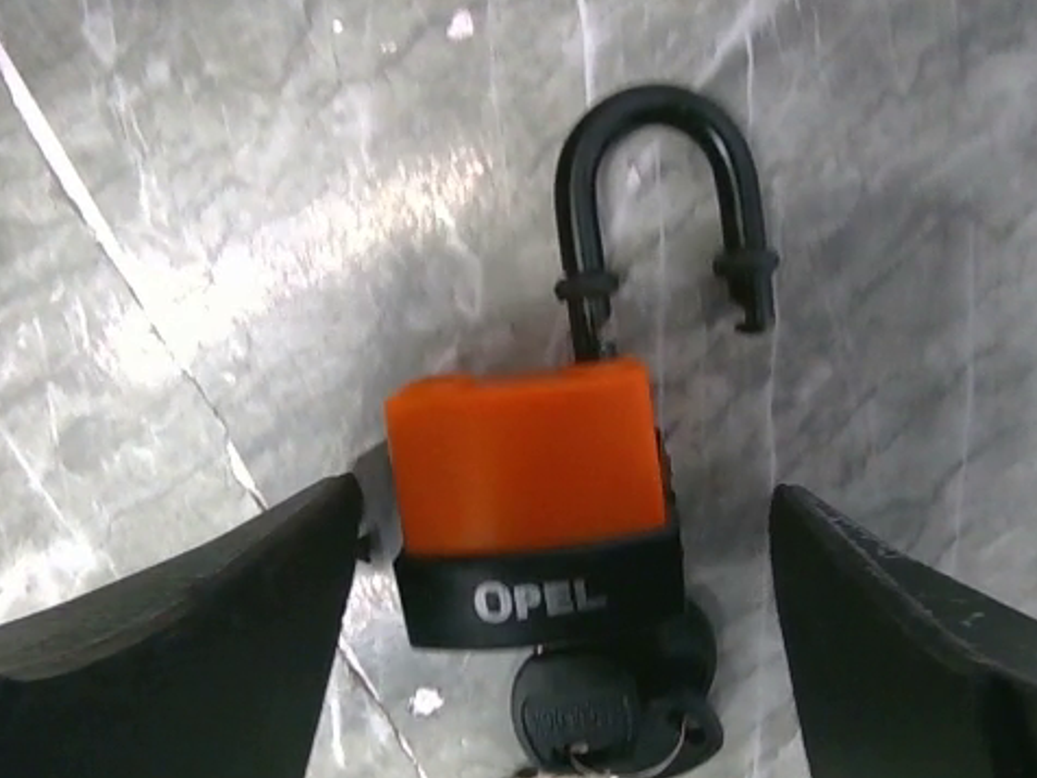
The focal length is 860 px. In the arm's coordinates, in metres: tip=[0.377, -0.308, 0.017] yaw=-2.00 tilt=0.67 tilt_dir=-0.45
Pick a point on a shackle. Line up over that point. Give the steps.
Shackle: pixel (656, 99)
Where the gripper would land: (564, 499)
Offset right in the image ≈ 0.014 m
Offset up in the image ≈ 0.067 m
Image right, in the arm's axes = (cos(yaw), sin(yaw)) = (cos(-2.00), sin(-2.00)) = (-0.416, -0.909)
Image up, in the arm's axes = (-sin(yaw), cos(yaw)) = (0.909, -0.416)
Move = offset right · image right + offset up · image up = 0.014 · (-0.416, -0.909) + 0.067 · (0.909, -0.416) = (0.055, -0.041) m
Target = tip + move = (0.377, -0.308) + (0.055, -0.041) = (0.432, -0.349) m
Length of the move = √(0.055² + (-0.041)²) = 0.069 m
Lined up before moving (within 0.02 m)? 0.069 ≥ 0.02, so no
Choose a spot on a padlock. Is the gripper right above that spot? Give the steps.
Padlock: pixel (532, 482)
Where the gripper would land: (564, 499)
Offset right in the image ≈ -0.004 m
Offset up in the image ≈ 0.009 m
Image right, in the arm's axes = (cos(yaw), sin(yaw)) = (cos(-2.00), sin(-2.00)) = (-0.416, -0.909)
Image up, in the arm's axes = (-sin(yaw), cos(yaw)) = (0.909, -0.416)
Move = offset right · image right + offset up · image up = -0.004 · (-0.416, -0.909) + 0.009 · (0.909, -0.416) = (0.010, 0.000) m
Target = tip + move = (0.377, -0.308) + (0.010, 0.000) = (0.387, -0.308) m
Length of the move = √(0.010² + 0.000²) = 0.010 m
Lined up (within 0.02 m)? 0.010 < 0.02, so yes
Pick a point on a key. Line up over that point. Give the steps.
Key: pixel (602, 722)
Where the gripper would land: (564, 499)
Offset right in the image ≈ 0.006 m
Offset up in the image ≈ -0.036 m
Image right, in the arm's axes = (cos(yaw), sin(yaw)) = (cos(-2.00), sin(-2.00)) = (-0.416, -0.909)
Image up, in the arm's axes = (-sin(yaw), cos(yaw)) = (0.909, -0.416)
Move = offset right · image right + offset up · image up = 0.006 · (-0.416, -0.909) + (-0.036) · (0.909, -0.416) = (-0.035, 0.010) m
Target = tip + move = (0.377, -0.308) + (-0.035, 0.010) = (0.342, -0.298) m
Length of the move = √((-0.035)² + 0.010²) = 0.036 m
Lined up before moving (within 0.02 m)? 0.036 ≥ 0.02, so no
